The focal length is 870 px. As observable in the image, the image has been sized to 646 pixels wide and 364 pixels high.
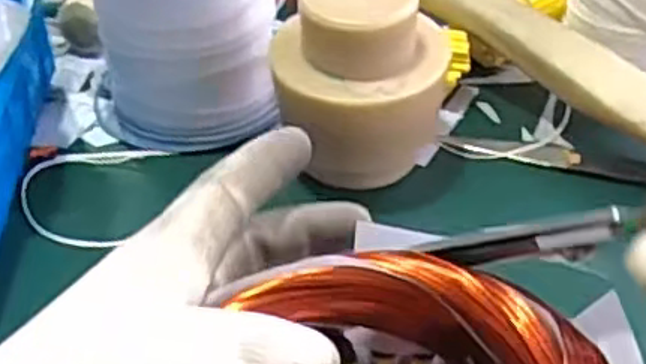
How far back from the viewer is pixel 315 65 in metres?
0.530

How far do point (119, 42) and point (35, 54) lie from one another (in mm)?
79

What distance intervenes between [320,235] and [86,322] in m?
0.106

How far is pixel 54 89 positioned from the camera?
68.2cm

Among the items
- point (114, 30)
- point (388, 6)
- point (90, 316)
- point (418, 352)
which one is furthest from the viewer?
point (114, 30)

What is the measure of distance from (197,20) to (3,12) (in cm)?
12.4

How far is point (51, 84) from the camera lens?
0.688 meters

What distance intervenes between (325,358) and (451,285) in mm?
46

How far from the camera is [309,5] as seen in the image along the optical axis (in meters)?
0.526

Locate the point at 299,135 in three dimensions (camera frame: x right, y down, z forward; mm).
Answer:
(-9, -17, 324)

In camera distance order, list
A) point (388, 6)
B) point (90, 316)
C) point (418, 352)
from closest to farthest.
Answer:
point (90, 316), point (418, 352), point (388, 6)

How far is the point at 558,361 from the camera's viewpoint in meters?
0.244

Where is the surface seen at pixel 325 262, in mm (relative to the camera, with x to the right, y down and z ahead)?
(1, 26, 276)

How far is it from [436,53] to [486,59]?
0.475 ft

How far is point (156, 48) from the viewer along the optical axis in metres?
0.603

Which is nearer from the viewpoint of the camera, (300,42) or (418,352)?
(418,352)

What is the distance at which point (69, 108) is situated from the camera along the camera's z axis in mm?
664

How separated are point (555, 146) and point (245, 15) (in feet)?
0.778

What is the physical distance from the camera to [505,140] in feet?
2.020

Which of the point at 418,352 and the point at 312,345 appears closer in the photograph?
the point at 312,345

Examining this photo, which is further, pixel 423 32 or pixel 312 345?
pixel 423 32

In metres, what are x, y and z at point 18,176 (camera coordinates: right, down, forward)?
(-0.207, -0.004, 0.602)

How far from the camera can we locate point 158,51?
0.604 metres
